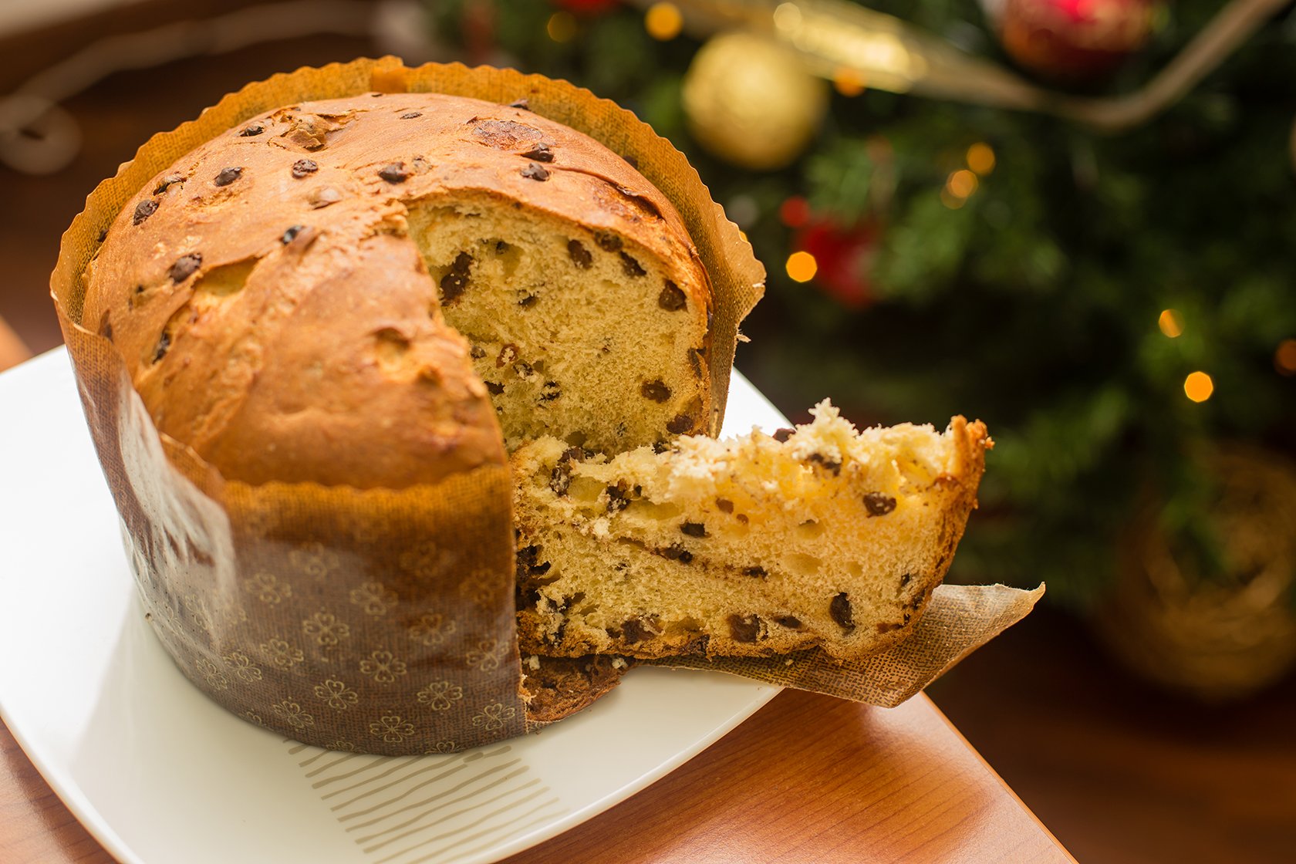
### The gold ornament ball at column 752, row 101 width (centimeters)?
5.2 cm

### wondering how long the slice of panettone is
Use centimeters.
12.8 cm

